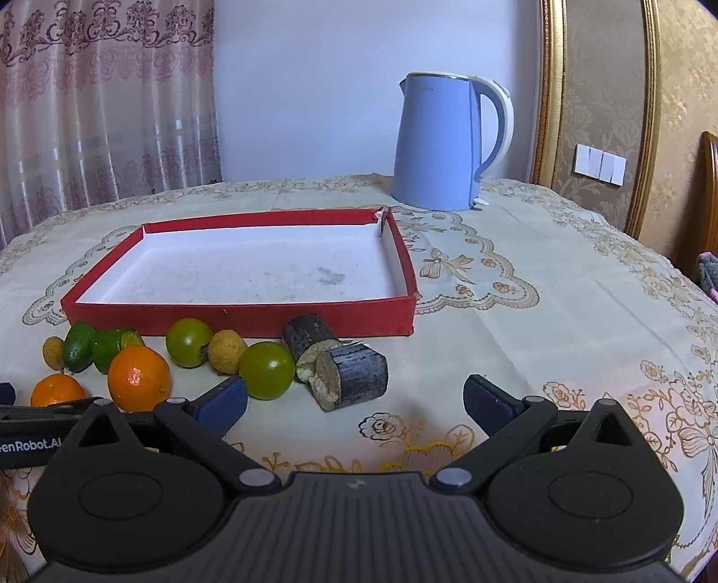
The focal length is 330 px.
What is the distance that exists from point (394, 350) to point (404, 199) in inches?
14.55

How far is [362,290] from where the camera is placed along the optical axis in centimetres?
30.4

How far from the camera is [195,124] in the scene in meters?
1.16

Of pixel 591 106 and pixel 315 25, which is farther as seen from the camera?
pixel 315 25

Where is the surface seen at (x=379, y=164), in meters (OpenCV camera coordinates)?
(0.086, -0.479, 1.133)

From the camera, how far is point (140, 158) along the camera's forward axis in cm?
93.0

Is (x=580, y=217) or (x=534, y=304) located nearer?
(x=534, y=304)

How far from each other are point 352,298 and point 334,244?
11.3 cm

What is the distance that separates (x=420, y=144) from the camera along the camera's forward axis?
1.602 feet

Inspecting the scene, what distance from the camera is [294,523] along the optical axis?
0.04 metres

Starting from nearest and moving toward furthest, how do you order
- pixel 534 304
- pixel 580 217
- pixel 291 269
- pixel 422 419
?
pixel 422 419, pixel 534 304, pixel 291 269, pixel 580 217

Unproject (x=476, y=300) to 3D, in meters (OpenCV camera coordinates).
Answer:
(0.112, 0.002, 0.297)

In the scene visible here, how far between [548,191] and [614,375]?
701mm

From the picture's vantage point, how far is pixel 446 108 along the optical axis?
1.463 ft

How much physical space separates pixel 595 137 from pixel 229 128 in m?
1.34

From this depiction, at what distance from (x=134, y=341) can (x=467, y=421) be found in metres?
0.23

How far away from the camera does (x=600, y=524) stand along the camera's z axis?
34 millimetres

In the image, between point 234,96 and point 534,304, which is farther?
point 234,96

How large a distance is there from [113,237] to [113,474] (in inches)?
21.10

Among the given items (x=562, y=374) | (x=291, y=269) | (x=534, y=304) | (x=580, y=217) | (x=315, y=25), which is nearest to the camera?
(x=562, y=374)

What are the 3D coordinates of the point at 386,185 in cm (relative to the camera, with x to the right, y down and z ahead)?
(6.0, -22.0, 63.0)

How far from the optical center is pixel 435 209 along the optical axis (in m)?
0.52

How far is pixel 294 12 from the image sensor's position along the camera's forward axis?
0.88 metres
